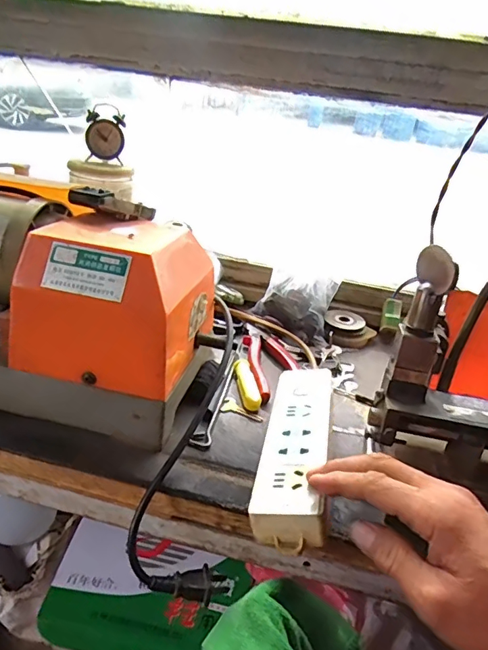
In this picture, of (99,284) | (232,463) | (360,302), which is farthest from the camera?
(360,302)

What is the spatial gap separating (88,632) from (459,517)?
1.545 feet

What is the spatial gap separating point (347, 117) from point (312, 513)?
1.599 feet

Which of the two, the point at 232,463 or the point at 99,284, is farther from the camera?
the point at 232,463

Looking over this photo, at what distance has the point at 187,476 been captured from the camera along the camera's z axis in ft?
1.29

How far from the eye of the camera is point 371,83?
0.55 metres

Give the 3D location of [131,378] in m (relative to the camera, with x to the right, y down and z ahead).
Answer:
(-0.091, 0.043, 0.389)

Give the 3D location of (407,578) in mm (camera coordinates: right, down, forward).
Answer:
(90, 140, 267)

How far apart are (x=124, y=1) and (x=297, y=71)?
21.6 cm

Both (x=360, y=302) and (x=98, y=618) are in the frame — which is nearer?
(x=98, y=618)

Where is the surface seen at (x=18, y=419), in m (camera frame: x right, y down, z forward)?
(-0.196, 0.082, 0.419)

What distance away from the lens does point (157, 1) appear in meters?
0.56

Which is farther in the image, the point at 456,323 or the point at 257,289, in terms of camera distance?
the point at 257,289

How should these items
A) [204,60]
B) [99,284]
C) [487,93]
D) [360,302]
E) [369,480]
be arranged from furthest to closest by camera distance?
[360,302], [204,60], [487,93], [99,284], [369,480]

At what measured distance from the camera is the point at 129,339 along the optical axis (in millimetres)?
377

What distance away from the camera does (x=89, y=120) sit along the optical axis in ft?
1.96

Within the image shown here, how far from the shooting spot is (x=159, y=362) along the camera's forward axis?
0.38m

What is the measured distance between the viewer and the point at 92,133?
0.60 m

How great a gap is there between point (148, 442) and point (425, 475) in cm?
22.3

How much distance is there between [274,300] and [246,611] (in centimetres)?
40.9

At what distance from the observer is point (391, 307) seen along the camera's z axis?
65.1 centimetres

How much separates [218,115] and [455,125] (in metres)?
0.29

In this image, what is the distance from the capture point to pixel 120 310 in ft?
1.22
